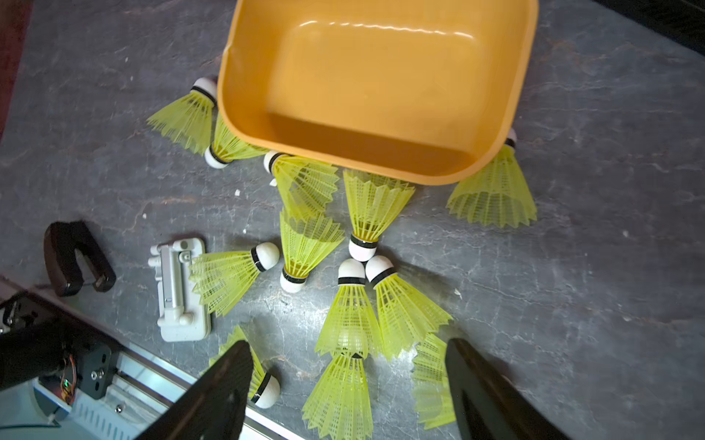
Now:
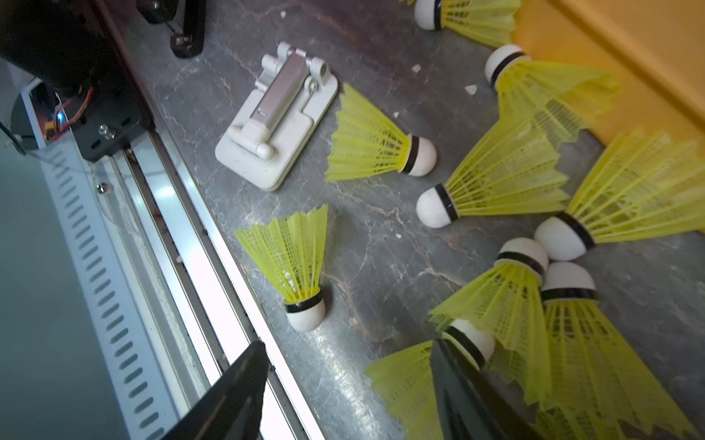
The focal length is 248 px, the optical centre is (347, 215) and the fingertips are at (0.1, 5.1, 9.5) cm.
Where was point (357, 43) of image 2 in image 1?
[196, 202]
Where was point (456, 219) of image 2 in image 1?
[306, 279]
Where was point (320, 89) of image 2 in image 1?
[193, 252]
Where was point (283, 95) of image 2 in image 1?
[173, 278]
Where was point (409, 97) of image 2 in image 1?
[244, 215]
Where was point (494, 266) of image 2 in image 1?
[342, 287]
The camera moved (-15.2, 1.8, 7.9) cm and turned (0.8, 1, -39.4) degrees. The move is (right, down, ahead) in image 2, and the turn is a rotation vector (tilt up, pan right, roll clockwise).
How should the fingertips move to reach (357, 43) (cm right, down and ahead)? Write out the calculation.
Same point in image 1: (196, 202)
Lens distortion: small
Without the rotation = (196, 202) rotated by (-0.8, -1, 39.4) degrees = (233, 110)
Disparity in x = 233 − 357 = -124 px
Pixels from centre = 233 − 347 = -114 px
Depth = (focal length × move right − pixels from centre × move ahead) ÷ disparity = (248 × (-15.2) − (-114) × 7.9) ÷ (-124) = (-3769.6 − (-900.6)) ÷ (-124) = -2869 ÷ (-124) = 23.1 cm
Right of the camera ≈ 1.0 cm
Down from the camera ≈ -15.0 cm
From the fingertips = (right, down, depth) − fingertips = (1.0, -15.0, 23.1) − (0.1, 5.1, 9.5) = (0.9, -20.1, 13.6) cm
If I closed now, would that point be between the fingertips? no
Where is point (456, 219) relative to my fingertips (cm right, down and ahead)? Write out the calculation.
Same point in image 1: (306, 279)
Lens distortion: small
Without the rotation = (306, 279) rotated by (-0.8, -1, 39.4) degrees = (269, 240)
Disparity in x = 269 − 456 = -187 px
Pixels from centre = 269 − 347 = -78 px
Depth = (focal length × move right − pixels from centre × move ahead) ÷ disparity = (248 × (-15.2) − (-78) × 7.9) ÷ (-187) = (-3769.6 − (-616.2)) ÷ (-187) = -3153.4 ÷ (-187) = 16.9 cm
Right of the camera = (x − centre x) × depth ÷ focal length = (456 − 347) × 16.9 ÷ 248 = 7.4 cm
Down from the camera = (y − centre y) × depth ÷ focal length = (219 − 215) × 16.9 ÷ 248 = 0.3 cm
From the fingertips = (right, down, depth) − fingertips = (7.4, 0.3, 16.9) − (0.1, 5.1, 9.5) = (7.3, -4.8, 7.4) cm
If I closed now, would that point be between the fingertips? no
